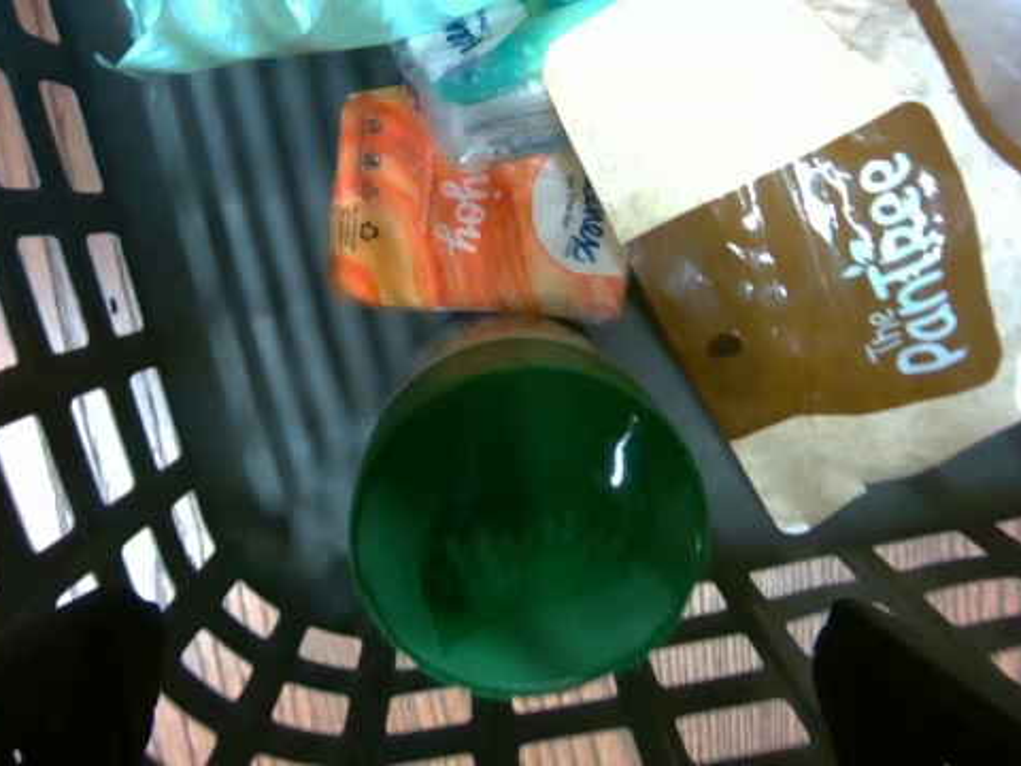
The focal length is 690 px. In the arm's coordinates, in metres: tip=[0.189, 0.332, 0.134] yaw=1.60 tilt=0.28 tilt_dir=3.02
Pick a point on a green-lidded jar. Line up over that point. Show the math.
Green-lidded jar: at (530, 533)
Spot straight below the gripper: (470, 541)
Gap right in the picture: about 0.011 m
Gap up in the picture: about 0.001 m
Picture right, in the arm's axes = (cos(yaw), sin(yaw)) = (cos(1.60), sin(1.60)) = (-0.029, 1.000)
Picture up, in the arm's axes = (-sin(yaw), cos(yaw)) = (-1.000, -0.029)
Move = gap right * picture right + gap up * picture up = 0.011 * (-0.029, 1.000) + 0.001 * (-1.000, -0.029) = (-0.001, 0.011) m
Goal = tip + move = (0.189, 0.332) + (-0.001, 0.011) = (0.188, 0.343) m
Length of the move = sqrt((-0.001)^2 + 0.011^2) = 0.011 m
Lined up before the move (within 0.02 m)? 0.011 < 0.02, so yes
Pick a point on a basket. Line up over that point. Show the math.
Basket: at (81, 433)
Spot straight below the gripper: (470, 541)
Gap right in the picture: about -0.084 m
Gap up in the picture: about 0.011 m
Picture right, in the arm's axes = (cos(yaw), sin(yaw)) = (cos(1.60), sin(1.60)) = (-0.029, 1.000)
Picture up, in the arm's axes = (-sin(yaw), cos(yaw)) = (-1.000, -0.029)
Move = gap right * picture right + gap up * picture up = -0.084 * (-0.029, 1.000) + 0.011 * (-1.000, -0.029) = (-0.009, -0.084) m
Goal = tip + move = (0.189, 0.332) + (-0.009, -0.084) = (0.180, 0.248) m
Length of the move = sqrt((-0.009)^2 + (-0.084)^2) = 0.084 m
Lined up before the move (within 0.02 m)? 0.084 >= 0.02, so no
